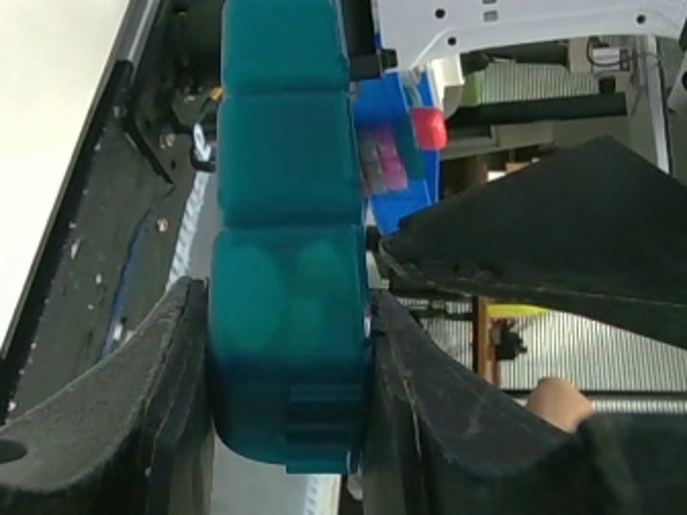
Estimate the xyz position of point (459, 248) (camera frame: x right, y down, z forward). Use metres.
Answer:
(0.025, -0.002, 0.174)

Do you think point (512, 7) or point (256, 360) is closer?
point (256, 360)

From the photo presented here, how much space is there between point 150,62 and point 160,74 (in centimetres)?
1.6

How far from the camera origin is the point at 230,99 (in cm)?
13.6

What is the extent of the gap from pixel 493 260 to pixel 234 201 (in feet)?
0.228

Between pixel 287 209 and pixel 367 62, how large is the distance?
1.217 feet

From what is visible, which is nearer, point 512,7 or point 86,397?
point 86,397

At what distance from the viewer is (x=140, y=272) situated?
485 mm

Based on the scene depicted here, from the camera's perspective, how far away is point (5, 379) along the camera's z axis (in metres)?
0.368

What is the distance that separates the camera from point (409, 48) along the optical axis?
48.7cm

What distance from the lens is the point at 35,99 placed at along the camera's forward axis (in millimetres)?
392

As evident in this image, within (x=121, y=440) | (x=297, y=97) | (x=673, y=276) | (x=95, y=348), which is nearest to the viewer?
(x=121, y=440)

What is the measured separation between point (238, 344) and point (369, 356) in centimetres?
1.8

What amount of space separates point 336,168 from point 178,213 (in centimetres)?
42.4

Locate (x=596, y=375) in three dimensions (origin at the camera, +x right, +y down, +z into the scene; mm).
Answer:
(1269, 587, 4171)

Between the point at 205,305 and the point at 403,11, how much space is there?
0.392m

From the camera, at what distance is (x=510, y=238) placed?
6.98 inches

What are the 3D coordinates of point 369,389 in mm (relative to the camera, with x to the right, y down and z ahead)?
(3, 18, 110)

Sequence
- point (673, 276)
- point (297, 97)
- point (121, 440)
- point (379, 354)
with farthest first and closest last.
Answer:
1. point (673, 276)
2. point (297, 97)
3. point (379, 354)
4. point (121, 440)

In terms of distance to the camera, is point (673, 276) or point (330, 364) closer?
point (330, 364)

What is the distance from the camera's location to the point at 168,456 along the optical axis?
0.081 m

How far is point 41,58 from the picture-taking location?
39.6cm

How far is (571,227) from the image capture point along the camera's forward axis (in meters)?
0.180
